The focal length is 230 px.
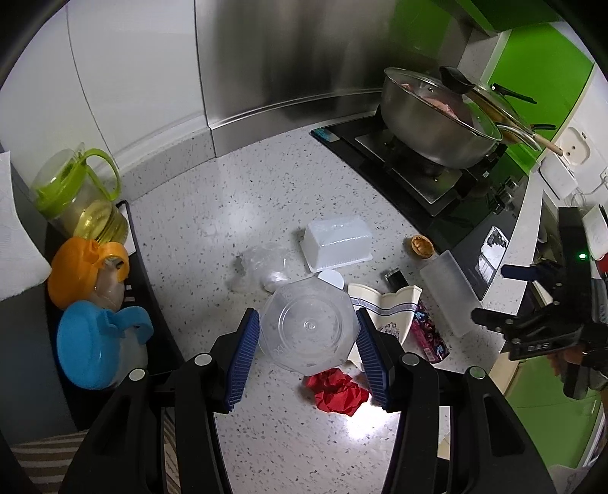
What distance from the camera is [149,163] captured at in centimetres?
27.3

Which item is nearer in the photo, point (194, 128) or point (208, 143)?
point (194, 128)

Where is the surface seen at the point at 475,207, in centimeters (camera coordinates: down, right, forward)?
(-9.9, 33.6, 36.6)

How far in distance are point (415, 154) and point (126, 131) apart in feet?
1.52

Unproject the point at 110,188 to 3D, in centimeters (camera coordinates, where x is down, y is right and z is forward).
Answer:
(-10.4, -29.3, 24.8)

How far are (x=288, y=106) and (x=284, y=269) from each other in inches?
11.83

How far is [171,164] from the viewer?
304 millimetres

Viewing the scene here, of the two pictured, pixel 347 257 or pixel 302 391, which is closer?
pixel 302 391

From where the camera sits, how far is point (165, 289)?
245 mm

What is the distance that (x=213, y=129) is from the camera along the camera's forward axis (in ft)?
1.00

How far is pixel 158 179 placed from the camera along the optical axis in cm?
30.5

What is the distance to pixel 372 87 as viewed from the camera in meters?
0.44

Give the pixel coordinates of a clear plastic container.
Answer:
(309, 329)

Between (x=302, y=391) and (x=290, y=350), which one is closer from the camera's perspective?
(x=290, y=350)

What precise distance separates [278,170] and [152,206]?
0.682 ft

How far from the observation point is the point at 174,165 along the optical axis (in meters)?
0.31

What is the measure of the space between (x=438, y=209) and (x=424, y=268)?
0.411 feet

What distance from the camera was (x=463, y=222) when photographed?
34.0 centimetres

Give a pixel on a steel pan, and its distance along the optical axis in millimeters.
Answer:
(437,118), 233 millimeters
